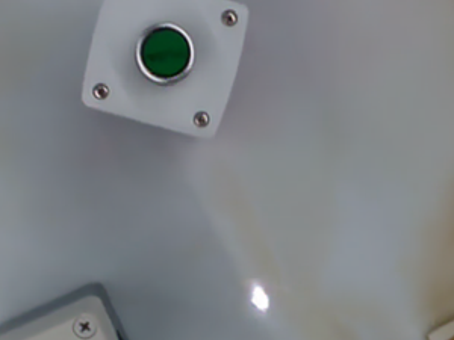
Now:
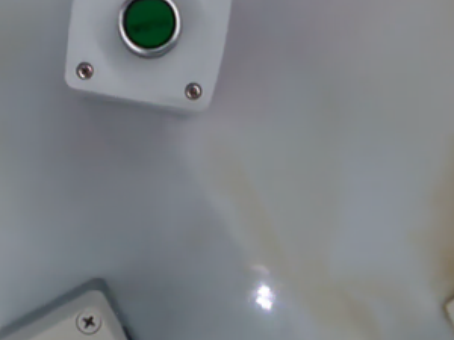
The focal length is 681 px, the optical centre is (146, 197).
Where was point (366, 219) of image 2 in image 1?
[359, 247]
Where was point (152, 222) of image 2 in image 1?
[153, 234]
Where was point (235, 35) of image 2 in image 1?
[247, 62]
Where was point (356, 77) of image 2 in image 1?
[359, 111]
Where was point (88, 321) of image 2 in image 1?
[84, 326]
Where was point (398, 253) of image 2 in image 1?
[386, 282]
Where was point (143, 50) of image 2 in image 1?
[157, 78]
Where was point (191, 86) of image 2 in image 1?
[200, 115]
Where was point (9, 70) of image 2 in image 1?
[28, 78]
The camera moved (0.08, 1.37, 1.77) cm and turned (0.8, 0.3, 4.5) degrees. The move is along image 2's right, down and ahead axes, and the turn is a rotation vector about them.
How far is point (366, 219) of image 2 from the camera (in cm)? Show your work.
In image 1: (359, 247)
Lens distortion: small
Without the rotation = (359, 247) rotated by (-0.8, -0.3, -4.5) degrees = (359, 240)
Disparity in y = 240 - 219 = 21 px
Pixels from centre = 240 - 197 = 43 px
Depth = (focal length · move down - pixels from centre · move ahead) / disparity = (681 · 1.37 - 43 · 1.77) / 21 = (932.97 - 76.11) / 21 = 856.86 / 21 = 40.8 cm
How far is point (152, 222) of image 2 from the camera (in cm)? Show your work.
In image 1: (153, 234)
Lens distortion: small
Without the rotation = (153, 234) rotated by (-0.8, -0.3, -4.5) degrees = (153, 243)
Disparity in y = 243 - 222 = 21 px
Pixels from centre = 243 - 197 = 46 px
Depth = (focal length · move down - pixels from centre · move ahead) / disparity = (681 · 1.37 - 46 · 1.77) / 21 = (932.97 - 81.42) / 21 = 851.55 / 21 = 40.5 cm
